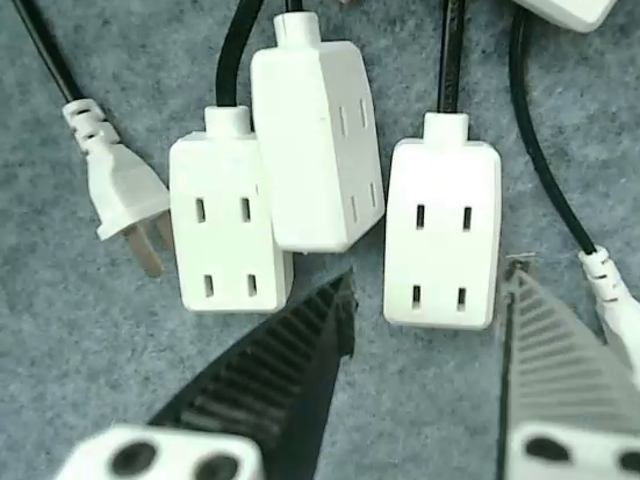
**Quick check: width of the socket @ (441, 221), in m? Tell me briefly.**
0.029 m

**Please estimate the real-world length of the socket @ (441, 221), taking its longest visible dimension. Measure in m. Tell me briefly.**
About 0.056 m, I think.

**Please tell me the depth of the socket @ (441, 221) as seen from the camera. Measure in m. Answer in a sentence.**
The camera is 0.135 m from the socket @ (441, 221).

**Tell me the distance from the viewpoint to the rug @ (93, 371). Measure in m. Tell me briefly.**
Approximately 0.183 m.

